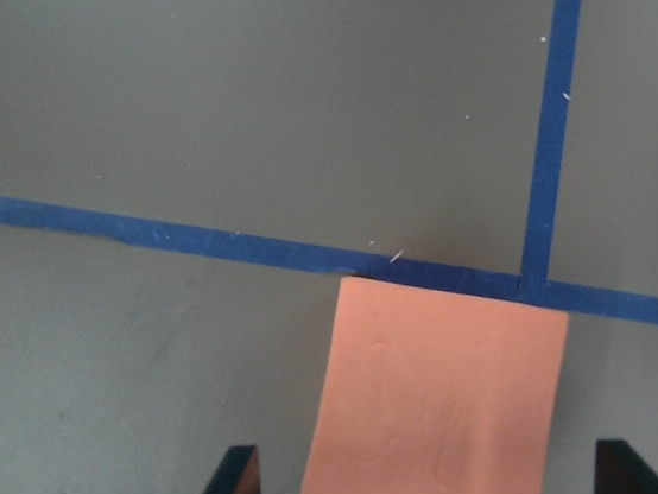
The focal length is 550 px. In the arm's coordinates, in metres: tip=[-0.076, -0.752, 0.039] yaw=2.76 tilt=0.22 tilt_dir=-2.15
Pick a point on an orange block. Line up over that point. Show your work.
Orange block: at (431, 436)
Spot straight below the gripper: (423, 455)
Gap right in the picture ~ -0.001 m
Gap up in the picture ~ 0.009 m
Picture right, in the arm's axes = (cos(yaw), sin(yaw)) = (cos(2.76), sin(2.76)) = (-0.928, 0.372)
Picture up, in the arm's axes = (-sin(yaw), cos(yaw)) = (-0.372, -0.928)
Move = gap right * picture right + gap up * picture up = -0.001 * (-0.928, 0.372) + 0.009 * (-0.372, -0.928) = (-0.002, -0.009) m
Target = tip + move = (-0.076, -0.752) + (-0.002, -0.009) = (-0.078, -0.761) m
Length of the move = sqrt((-0.002)**2 + (-0.009)**2) = 0.009 m
Already lined up (within 0.02 m)? 0.009 < 0.02, so yes
